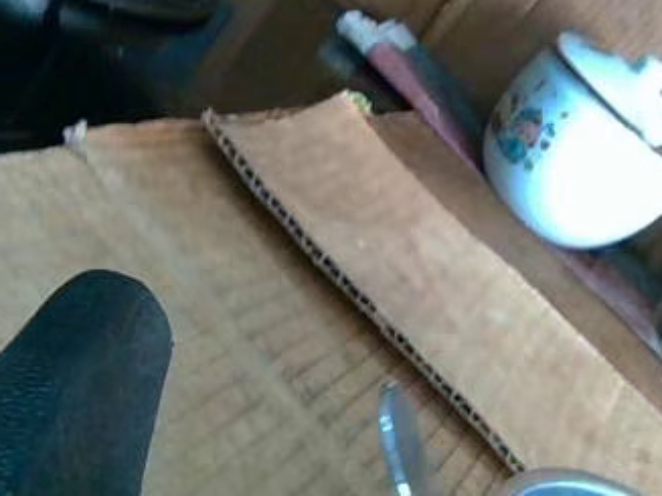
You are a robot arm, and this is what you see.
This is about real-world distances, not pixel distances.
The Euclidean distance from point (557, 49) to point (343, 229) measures 222 mm.
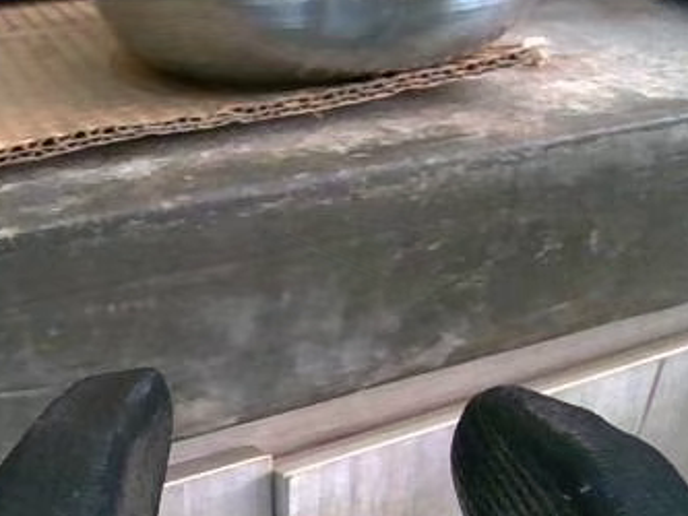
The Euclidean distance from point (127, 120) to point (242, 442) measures 97 mm.
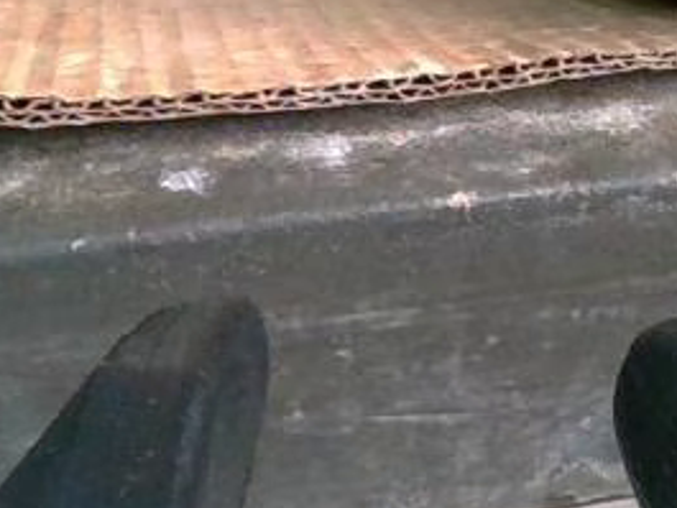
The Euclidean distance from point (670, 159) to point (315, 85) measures 62 mm.
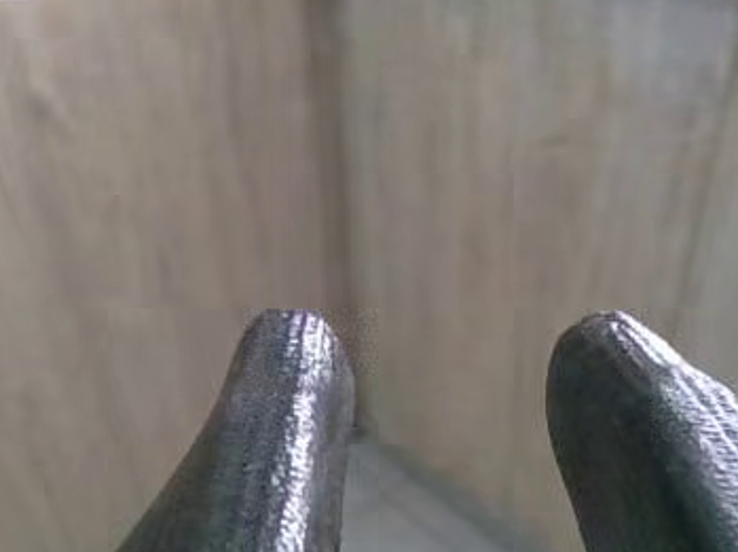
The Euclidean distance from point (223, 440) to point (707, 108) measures 577 mm.
